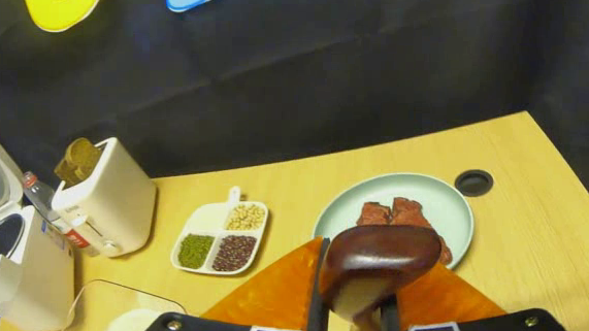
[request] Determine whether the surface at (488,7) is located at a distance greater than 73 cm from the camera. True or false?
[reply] false
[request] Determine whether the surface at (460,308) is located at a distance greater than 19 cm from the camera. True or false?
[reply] false
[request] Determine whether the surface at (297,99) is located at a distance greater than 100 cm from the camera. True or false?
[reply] false
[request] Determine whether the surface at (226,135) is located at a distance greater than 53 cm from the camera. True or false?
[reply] true
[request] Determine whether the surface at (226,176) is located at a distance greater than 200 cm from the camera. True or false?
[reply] false
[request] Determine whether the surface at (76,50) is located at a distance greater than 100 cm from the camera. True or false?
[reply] false
